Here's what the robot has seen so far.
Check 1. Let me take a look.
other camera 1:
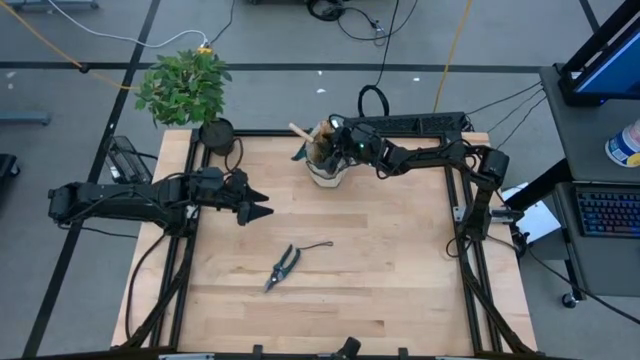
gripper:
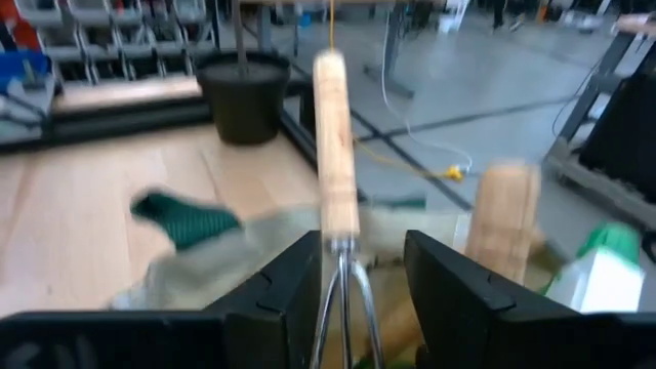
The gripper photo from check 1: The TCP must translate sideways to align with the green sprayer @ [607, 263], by 7.2 cm right.
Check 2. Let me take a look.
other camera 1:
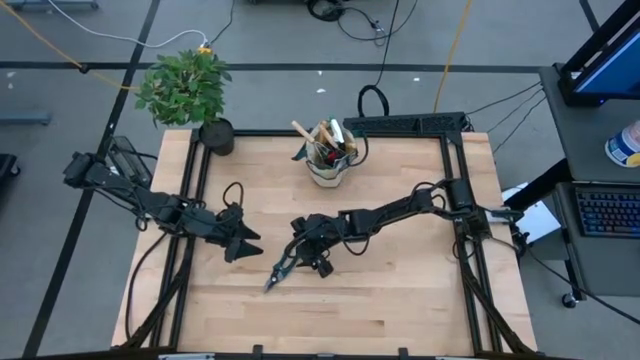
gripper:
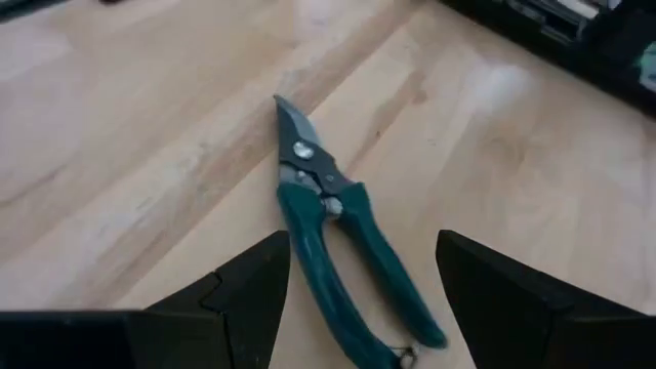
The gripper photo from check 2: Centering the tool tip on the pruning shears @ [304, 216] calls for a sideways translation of 2.2 cm left.
